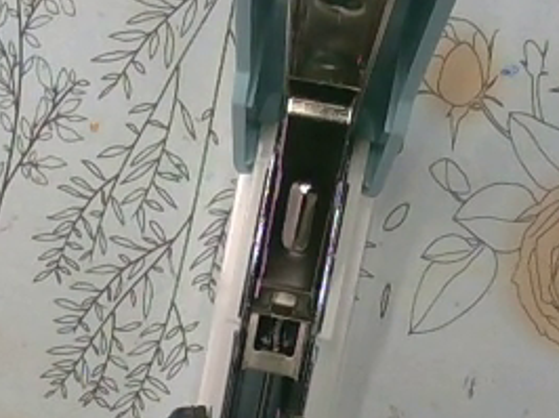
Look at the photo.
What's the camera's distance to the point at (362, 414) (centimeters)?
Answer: About 18.8 centimeters from the camera.
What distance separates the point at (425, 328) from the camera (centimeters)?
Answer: The point at (425, 328) sits about 18.7 centimeters away.
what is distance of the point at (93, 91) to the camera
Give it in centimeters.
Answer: I'd say 18.9 centimeters.
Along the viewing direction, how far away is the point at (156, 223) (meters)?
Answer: Estimated at 0.189 meters.
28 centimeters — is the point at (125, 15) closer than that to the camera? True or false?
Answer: true
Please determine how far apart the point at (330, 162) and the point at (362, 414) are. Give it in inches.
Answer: approx 2.8 inches
